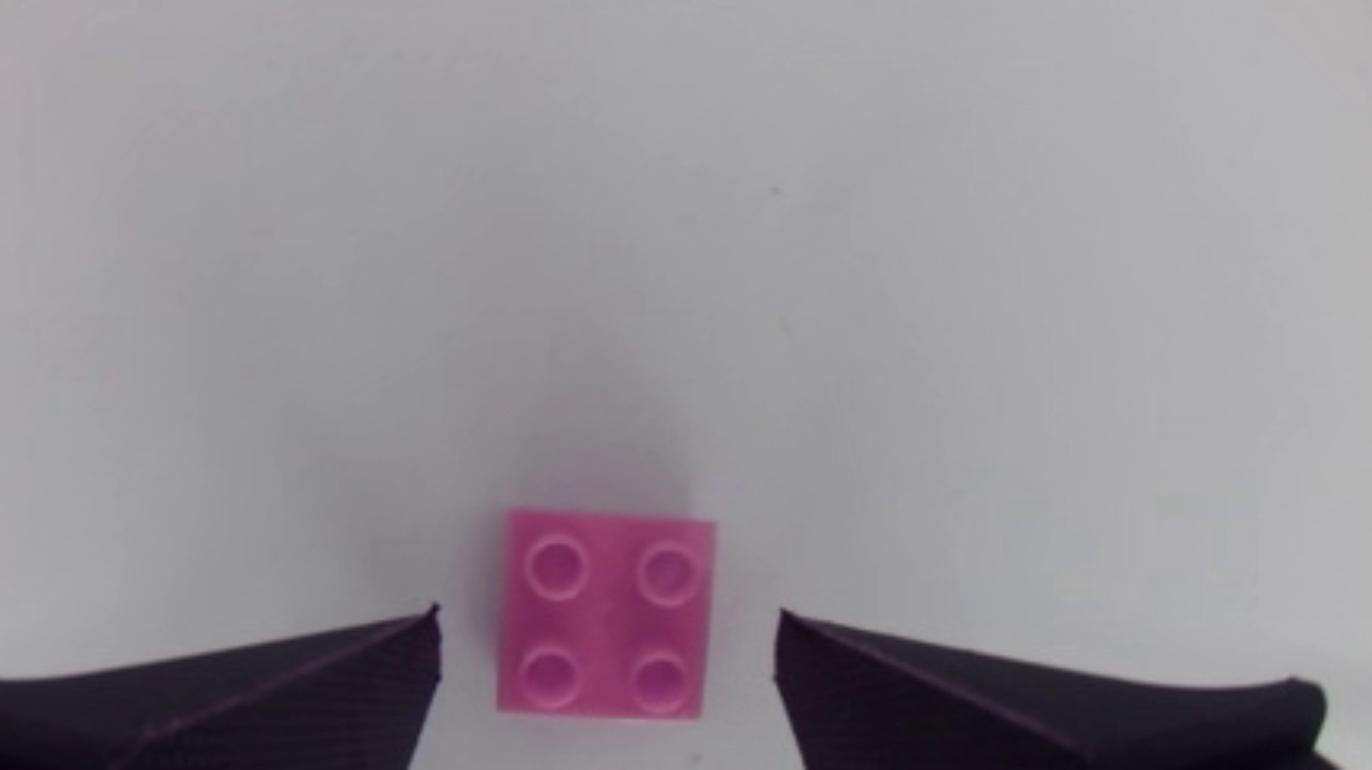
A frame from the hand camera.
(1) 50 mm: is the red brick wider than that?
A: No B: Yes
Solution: A: No
